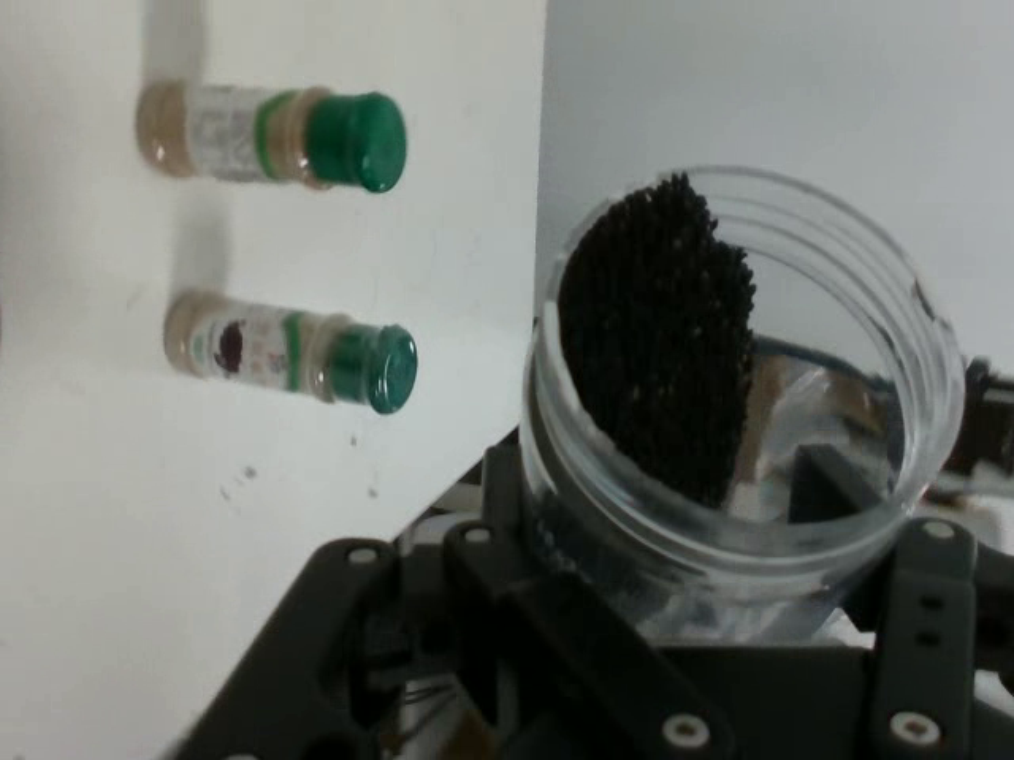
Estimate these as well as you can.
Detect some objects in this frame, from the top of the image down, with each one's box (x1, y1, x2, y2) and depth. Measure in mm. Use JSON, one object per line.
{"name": "spice bottle with green cap", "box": [136, 81, 407, 193], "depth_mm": 351}
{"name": "spice bottle with green cap", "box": [165, 291, 418, 415], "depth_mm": 385}

